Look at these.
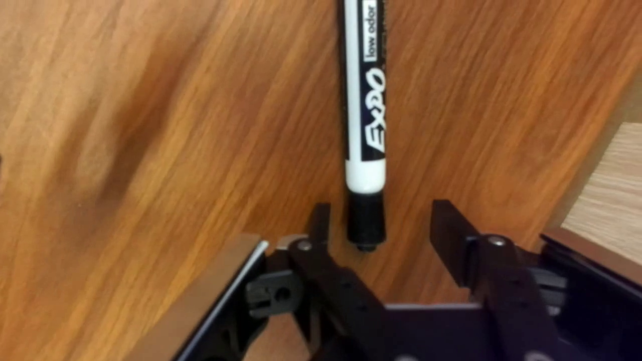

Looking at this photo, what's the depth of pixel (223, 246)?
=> Around 15.1 cm.
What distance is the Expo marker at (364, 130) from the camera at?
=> Around 14.0 cm.
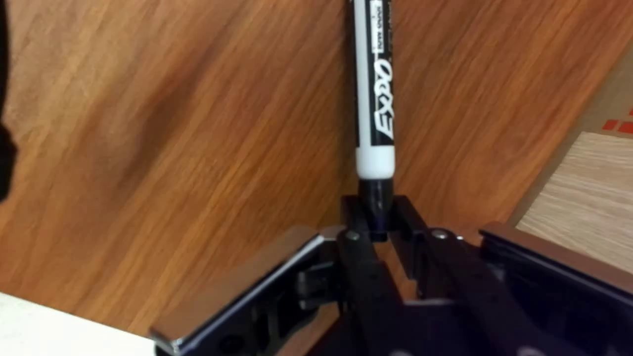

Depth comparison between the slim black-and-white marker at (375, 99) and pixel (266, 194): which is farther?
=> Pixel (266, 194).
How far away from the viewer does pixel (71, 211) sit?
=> Around 15.1 cm.
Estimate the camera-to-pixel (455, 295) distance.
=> Around 9.4 cm.
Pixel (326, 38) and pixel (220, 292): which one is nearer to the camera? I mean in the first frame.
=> Pixel (220, 292).
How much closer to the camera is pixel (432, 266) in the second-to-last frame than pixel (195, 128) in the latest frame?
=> 2.2 cm.
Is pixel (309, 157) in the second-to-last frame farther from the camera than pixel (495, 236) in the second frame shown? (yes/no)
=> Yes.
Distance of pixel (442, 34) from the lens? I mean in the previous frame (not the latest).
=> Around 15.2 cm.
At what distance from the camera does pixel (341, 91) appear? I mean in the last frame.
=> Around 16.7 cm.
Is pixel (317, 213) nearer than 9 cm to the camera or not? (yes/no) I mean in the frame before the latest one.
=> No.
